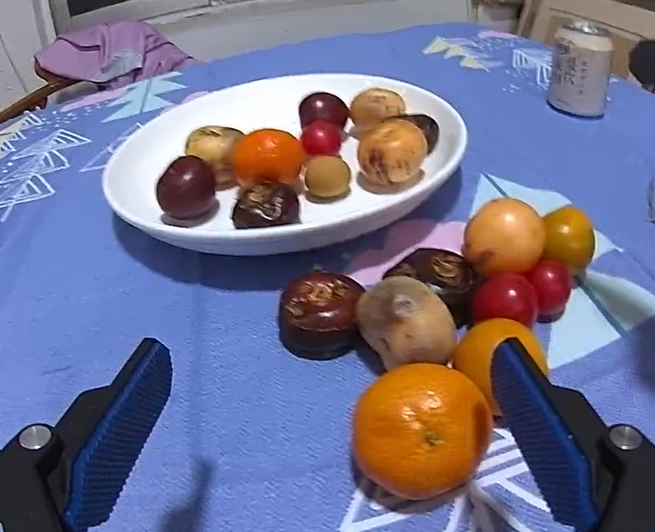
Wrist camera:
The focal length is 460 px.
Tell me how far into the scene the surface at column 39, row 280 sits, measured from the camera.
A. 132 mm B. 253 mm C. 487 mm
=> B. 253 mm
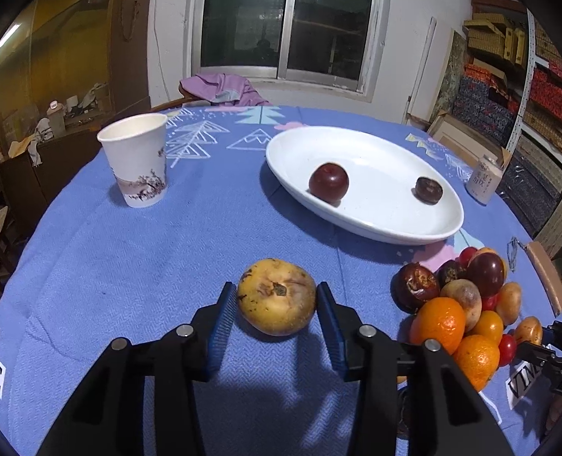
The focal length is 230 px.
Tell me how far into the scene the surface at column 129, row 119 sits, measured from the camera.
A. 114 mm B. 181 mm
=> B. 181 mm
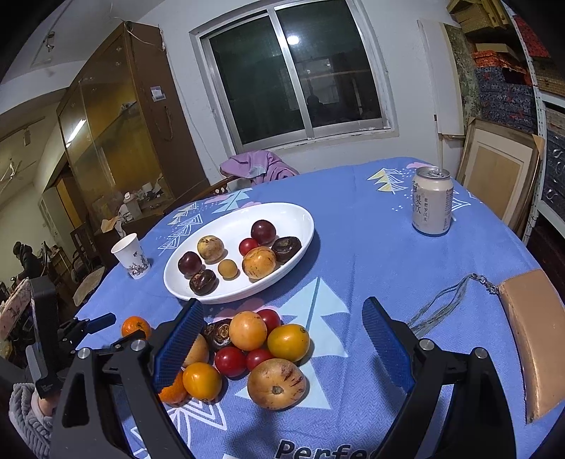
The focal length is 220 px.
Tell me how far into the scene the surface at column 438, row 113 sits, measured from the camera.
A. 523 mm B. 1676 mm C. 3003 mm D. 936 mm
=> D. 936 mm
